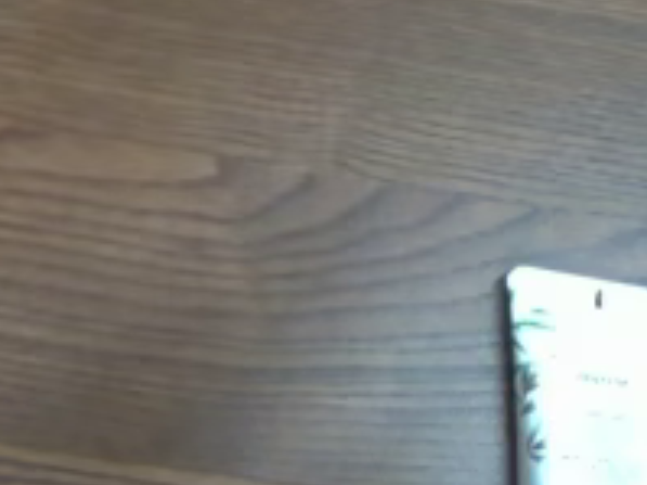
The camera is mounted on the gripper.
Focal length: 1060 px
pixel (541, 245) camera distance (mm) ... 433
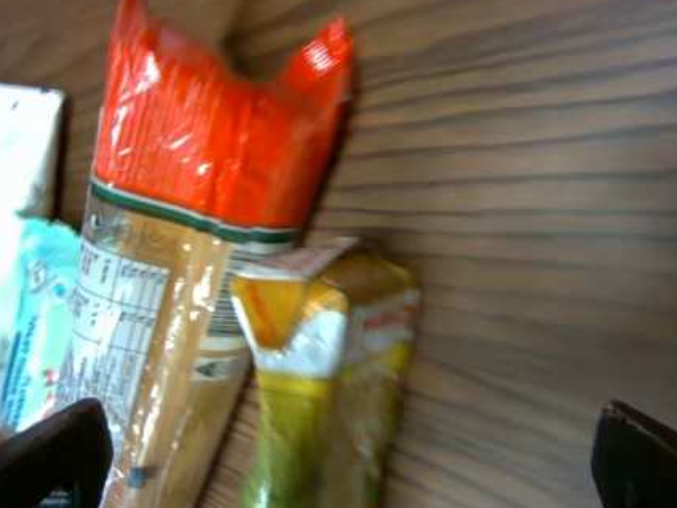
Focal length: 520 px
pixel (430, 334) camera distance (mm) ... 170
